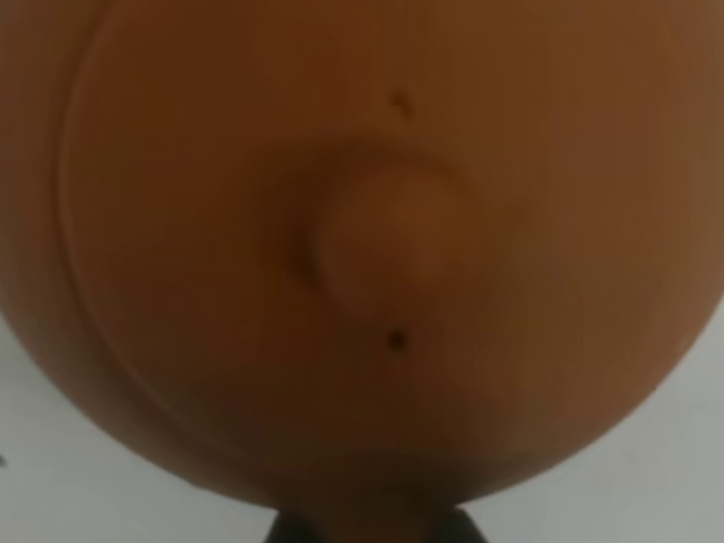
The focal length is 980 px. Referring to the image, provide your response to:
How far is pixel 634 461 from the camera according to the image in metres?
0.201

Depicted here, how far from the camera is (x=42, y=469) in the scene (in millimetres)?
190

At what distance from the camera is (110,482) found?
0.628ft

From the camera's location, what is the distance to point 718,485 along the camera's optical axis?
20.6 cm

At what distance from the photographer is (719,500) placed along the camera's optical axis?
0.207 metres

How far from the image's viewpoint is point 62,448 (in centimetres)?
18.7

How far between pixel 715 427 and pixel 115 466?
119mm

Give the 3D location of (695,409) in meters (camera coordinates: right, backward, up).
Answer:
(0.066, -0.195, -0.027)

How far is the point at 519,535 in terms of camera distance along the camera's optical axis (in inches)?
8.24

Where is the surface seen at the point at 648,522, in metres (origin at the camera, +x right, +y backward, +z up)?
(0.061, -0.210, -0.053)

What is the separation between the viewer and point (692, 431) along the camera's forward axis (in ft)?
0.650

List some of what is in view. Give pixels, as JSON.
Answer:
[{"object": "brown teapot", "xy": [362, 190]}, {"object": "knobbed lid", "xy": [386, 245]}]
